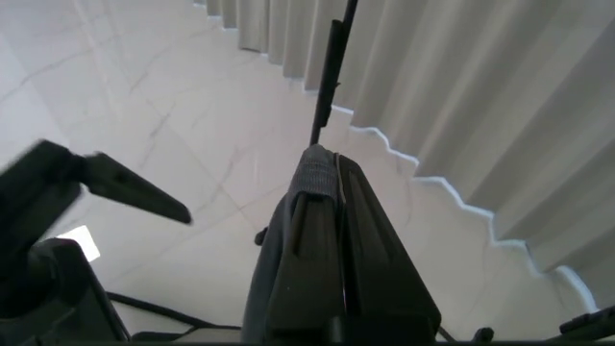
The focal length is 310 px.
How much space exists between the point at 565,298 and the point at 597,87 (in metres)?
0.760

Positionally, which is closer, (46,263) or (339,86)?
(46,263)

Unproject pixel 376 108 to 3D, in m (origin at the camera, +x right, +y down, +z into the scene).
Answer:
(0.352, -0.321, 1.537)

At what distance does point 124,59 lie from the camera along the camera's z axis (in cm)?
173.4

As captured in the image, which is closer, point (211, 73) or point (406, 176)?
point (406, 176)

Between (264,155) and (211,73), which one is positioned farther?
(211,73)

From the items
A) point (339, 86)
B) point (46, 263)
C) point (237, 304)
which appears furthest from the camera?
point (339, 86)

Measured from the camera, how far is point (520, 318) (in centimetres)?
106.3

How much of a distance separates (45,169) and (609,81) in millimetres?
1269

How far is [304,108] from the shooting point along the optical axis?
1675 millimetres

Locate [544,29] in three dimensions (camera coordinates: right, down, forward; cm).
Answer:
(71.7, -43.0, 91.7)

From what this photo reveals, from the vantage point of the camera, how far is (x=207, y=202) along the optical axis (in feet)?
3.931

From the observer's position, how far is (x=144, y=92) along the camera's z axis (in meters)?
1.572

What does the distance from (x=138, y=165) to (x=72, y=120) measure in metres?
0.430

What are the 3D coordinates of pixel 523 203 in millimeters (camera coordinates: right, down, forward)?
(822, 116, 1155)

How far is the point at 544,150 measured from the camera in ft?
3.445

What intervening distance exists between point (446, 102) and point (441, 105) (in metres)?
0.028

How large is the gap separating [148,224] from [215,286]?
34.6cm

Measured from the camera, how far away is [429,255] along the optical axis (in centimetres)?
118.5

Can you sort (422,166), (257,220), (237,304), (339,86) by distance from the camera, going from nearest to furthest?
(237,304) < (257,220) < (422,166) < (339,86)

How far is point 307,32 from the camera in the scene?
5.363ft

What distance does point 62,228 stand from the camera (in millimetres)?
1035

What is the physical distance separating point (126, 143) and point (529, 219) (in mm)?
1653
